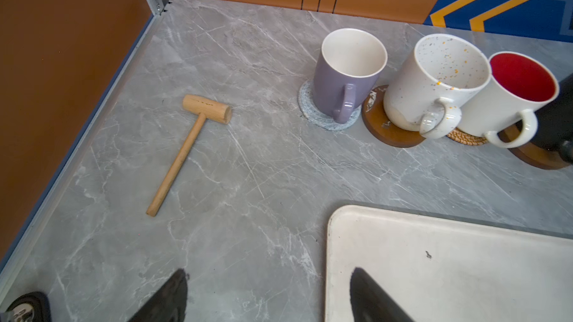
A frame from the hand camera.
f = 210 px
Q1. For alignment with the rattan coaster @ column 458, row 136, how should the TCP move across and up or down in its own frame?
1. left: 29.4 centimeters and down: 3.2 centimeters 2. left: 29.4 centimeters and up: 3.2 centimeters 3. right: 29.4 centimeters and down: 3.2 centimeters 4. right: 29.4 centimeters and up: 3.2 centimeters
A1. 3

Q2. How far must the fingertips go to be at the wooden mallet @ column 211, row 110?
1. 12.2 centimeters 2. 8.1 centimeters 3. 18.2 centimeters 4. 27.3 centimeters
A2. 4

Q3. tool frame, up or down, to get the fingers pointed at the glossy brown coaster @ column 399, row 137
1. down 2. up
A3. 1

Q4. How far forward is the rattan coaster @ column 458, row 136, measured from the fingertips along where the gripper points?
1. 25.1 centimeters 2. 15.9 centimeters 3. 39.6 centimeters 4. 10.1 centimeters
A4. 1

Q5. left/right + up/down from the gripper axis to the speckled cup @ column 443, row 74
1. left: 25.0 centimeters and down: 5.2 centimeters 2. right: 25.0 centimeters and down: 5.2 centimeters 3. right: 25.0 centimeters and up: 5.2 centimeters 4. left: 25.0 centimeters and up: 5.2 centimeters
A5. 3

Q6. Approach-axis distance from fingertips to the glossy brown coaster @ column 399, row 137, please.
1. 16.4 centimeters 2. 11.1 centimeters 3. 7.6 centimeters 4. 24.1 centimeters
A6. 4

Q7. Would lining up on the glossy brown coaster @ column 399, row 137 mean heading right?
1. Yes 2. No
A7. 1

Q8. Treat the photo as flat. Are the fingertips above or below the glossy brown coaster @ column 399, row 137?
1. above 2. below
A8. 2

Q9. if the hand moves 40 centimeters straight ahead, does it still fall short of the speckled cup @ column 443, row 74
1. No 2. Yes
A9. 1

